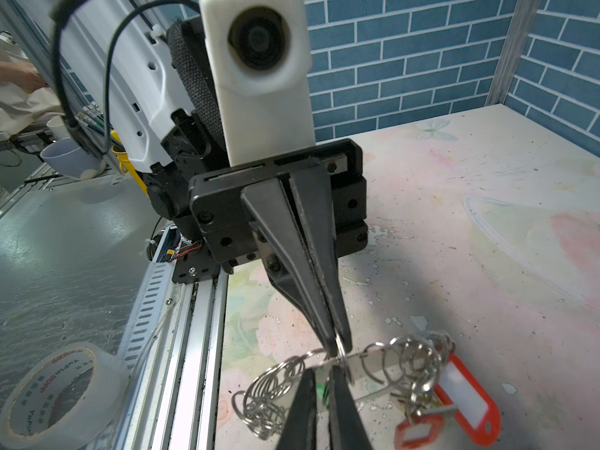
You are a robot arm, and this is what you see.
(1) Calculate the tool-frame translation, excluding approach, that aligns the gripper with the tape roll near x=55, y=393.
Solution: 30.6 centimeters to the left; 19.8 centimeters down
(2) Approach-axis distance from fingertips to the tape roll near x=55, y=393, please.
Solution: ~12.7 centimeters
